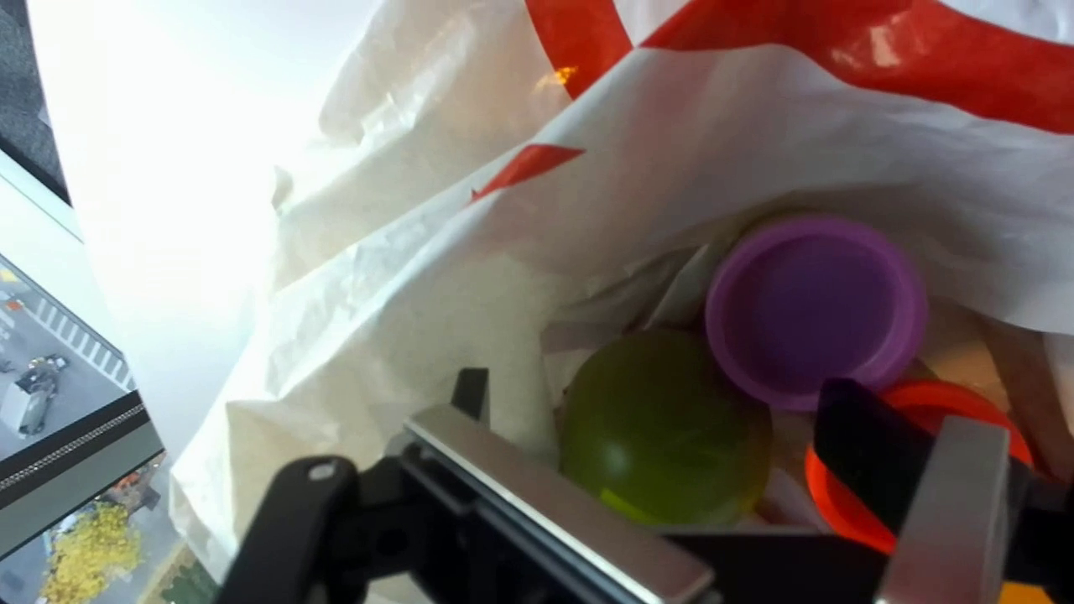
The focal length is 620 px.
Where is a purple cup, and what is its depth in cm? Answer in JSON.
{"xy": [814, 309], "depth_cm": 15.3}
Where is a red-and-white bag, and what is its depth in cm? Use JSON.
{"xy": [756, 125], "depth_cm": 14.9}
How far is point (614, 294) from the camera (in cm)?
19.9
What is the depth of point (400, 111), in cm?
17.3
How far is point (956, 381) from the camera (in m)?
0.179
